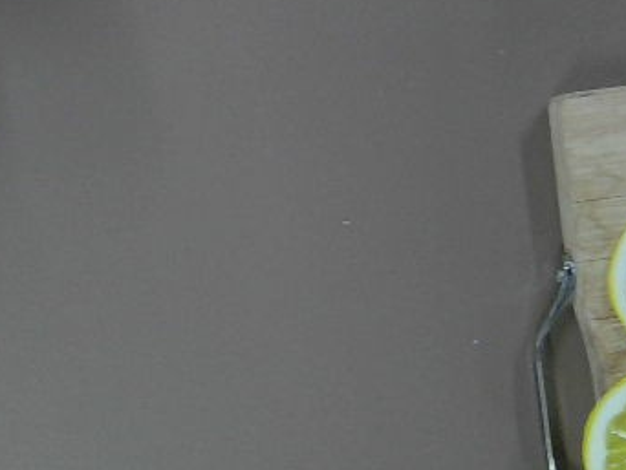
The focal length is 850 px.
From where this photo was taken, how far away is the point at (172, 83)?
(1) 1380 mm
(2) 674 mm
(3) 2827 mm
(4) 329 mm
(4) 329 mm
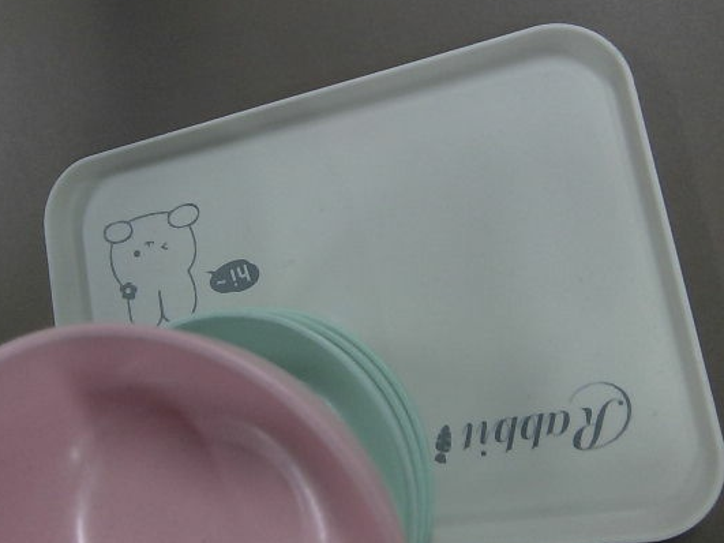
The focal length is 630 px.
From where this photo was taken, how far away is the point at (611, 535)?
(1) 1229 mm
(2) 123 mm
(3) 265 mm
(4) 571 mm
(3) 265 mm
